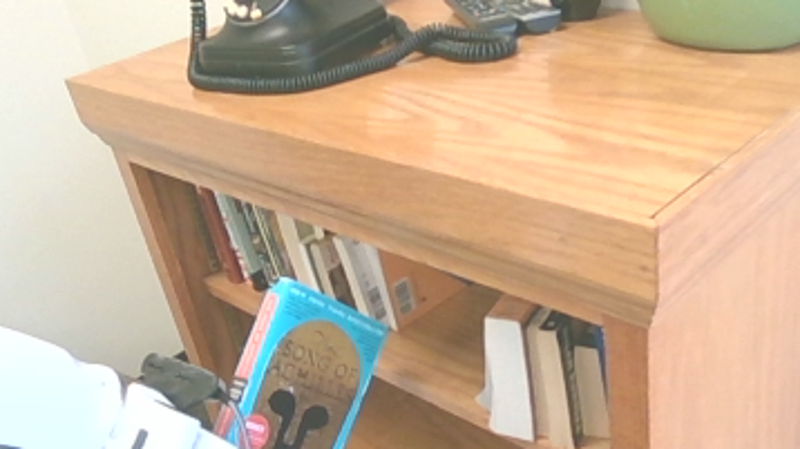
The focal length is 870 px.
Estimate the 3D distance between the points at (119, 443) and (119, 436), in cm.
0.5
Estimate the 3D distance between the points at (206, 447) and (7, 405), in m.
0.143
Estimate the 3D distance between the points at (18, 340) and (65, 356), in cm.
3.7
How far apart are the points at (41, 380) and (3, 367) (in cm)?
2.8
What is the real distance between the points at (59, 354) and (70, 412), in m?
0.043
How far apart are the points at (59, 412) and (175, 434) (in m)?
0.082
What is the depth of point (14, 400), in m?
0.594
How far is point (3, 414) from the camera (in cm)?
59.2
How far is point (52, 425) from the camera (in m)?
0.616
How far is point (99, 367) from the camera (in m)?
0.669
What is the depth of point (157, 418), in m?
0.658
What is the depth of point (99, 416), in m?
0.644
